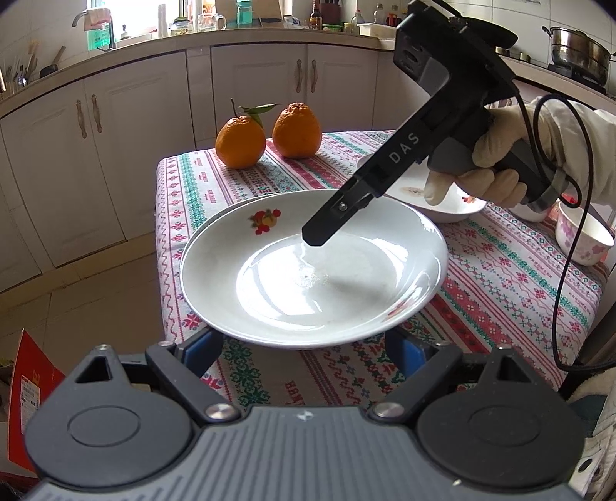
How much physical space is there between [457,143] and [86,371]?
240mm

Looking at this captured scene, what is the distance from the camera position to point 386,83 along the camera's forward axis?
1091mm

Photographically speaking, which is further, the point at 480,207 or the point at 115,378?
the point at 480,207

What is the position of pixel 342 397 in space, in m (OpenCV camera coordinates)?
(0.023, 0.084, 0.161)

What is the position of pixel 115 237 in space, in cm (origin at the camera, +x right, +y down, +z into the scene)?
(-77.2, -8.6, 98.3)

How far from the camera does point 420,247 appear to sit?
19.1 cm

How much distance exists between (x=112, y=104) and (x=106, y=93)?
0.050 metres

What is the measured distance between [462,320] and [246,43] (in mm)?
1067

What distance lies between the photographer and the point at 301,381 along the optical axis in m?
0.169

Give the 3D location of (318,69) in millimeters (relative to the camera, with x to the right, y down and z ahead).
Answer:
(55, -774, 987)

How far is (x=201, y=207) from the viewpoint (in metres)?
0.321

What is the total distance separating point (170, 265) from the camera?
0.812 ft

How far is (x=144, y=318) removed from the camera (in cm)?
88.5

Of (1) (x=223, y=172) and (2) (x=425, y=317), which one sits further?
(1) (x=223, y=172)

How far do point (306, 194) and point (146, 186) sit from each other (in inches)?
37.03

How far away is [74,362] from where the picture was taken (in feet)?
2.312

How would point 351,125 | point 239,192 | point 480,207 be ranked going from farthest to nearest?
1. point 351,125
2. point 239,192
3. point 480,207

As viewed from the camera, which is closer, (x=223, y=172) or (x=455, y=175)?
(x=455, y=175)

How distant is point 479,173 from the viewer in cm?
17.5

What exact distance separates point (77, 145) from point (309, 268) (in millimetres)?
1010

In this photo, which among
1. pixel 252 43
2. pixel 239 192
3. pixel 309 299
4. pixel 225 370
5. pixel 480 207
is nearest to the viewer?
pixel 225 370

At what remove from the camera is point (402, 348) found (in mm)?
118

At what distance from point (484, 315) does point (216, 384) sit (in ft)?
0.711
